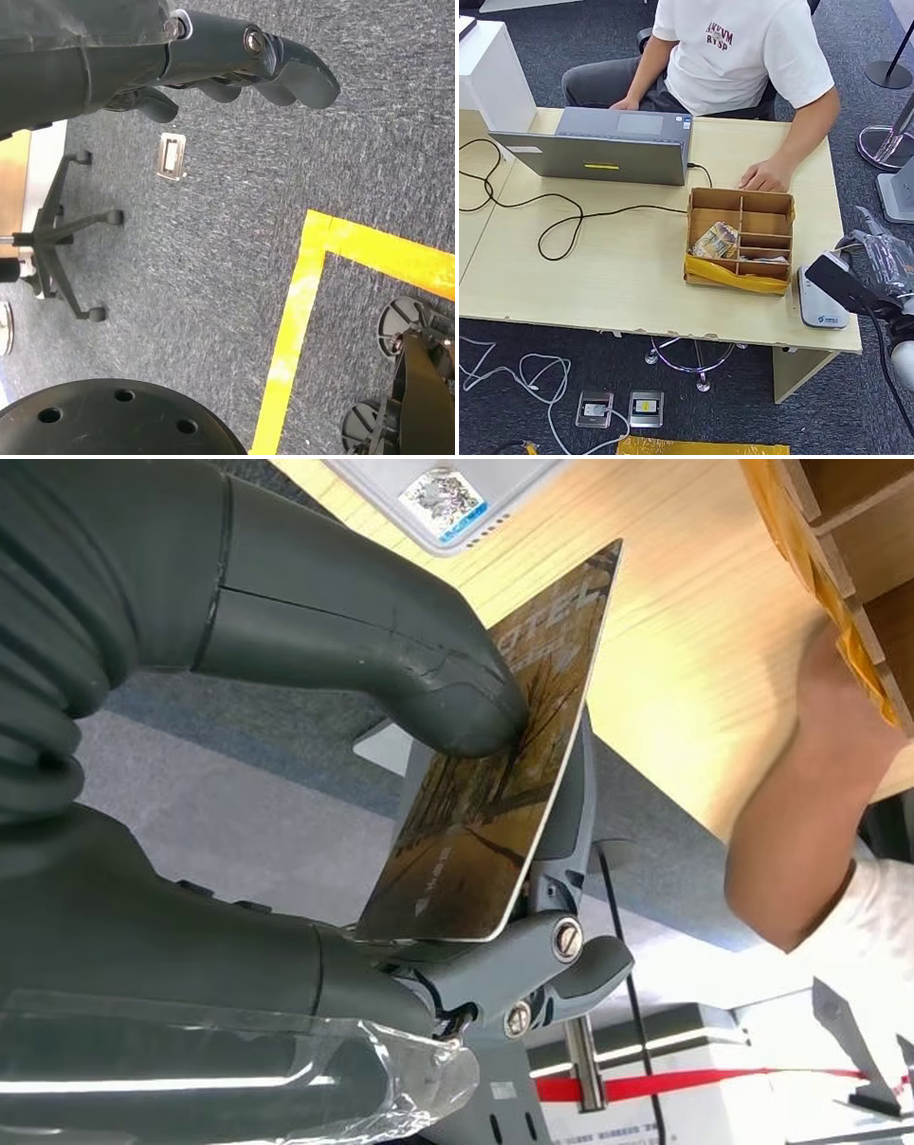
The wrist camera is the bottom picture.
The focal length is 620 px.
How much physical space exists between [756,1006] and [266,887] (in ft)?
15.657

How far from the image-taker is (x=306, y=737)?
1.616 metres

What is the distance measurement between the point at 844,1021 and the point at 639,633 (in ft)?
11.141

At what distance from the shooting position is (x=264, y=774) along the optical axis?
1734mm

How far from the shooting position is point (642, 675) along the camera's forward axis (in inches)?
14.09

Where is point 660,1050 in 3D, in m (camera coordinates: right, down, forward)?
(1.754, 2.147, 5.135)

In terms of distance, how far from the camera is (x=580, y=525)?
27.3 cm

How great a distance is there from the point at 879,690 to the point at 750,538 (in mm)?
131

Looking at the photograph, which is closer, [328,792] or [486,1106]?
[486,1106]

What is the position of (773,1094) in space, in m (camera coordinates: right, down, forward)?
(2.600, 2.404, 4.813)

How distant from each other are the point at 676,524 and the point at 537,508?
0.218 feet

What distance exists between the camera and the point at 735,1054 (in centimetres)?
511.8

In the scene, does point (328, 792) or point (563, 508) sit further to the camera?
point (328, 792)

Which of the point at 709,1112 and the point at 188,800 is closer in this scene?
the point at 188,800

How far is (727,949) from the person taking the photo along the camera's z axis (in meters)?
3.851

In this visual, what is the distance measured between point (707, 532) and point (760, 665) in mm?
111

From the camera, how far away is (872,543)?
201 mm

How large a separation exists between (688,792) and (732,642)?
0.160 meters

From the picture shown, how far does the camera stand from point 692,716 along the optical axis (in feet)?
1.294

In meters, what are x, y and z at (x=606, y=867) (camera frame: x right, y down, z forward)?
(0.590, 0.262, 2.387)

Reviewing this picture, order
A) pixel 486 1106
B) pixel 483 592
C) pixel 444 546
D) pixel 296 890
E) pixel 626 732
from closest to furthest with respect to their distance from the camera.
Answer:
pixel 444 546
pixel 483 592
pixel 626 732
pixel 486 1106
pixel 296 890

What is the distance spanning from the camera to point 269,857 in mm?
2134

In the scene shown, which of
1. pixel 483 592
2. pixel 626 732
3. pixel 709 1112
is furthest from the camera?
pixel 709 1112
